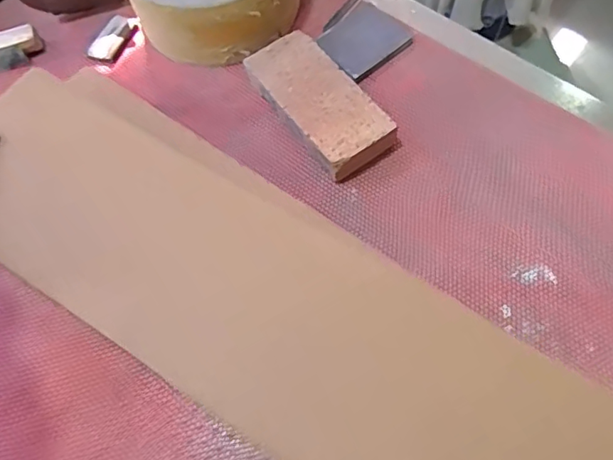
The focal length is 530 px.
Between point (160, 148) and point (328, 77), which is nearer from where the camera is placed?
point (160, 148)

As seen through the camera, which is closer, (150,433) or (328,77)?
(150,433)

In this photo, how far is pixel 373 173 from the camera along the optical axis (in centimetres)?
69.4

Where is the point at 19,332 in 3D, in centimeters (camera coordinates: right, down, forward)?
(-33.3, 11.8, 63.2)

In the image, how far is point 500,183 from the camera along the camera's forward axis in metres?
0.68

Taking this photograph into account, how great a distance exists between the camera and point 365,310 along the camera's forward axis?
0.61 meters

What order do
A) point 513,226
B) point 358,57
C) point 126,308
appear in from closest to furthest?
point 126,308, point 513,226, point 358,57

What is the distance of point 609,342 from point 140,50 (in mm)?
752

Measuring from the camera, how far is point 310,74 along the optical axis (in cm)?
70.7

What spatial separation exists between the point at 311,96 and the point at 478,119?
236 mm

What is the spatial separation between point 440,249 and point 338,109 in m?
0.22

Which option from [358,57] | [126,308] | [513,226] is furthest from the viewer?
[358,57]

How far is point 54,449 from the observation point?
586 millimetres

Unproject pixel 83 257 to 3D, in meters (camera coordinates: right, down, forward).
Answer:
(-0.240, 0.028, 0.580)

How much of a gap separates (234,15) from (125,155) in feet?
0.83

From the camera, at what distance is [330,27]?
0.78 metres

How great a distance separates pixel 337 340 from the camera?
606mm

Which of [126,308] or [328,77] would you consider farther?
[328,77]

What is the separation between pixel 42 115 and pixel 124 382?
12.81 inches

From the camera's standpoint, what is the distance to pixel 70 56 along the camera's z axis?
81.2cm

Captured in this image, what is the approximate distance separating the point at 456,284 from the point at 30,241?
0.48m

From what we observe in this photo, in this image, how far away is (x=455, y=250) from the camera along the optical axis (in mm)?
649

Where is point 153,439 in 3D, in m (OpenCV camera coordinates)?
(-0.164, 0.224, 0.585)
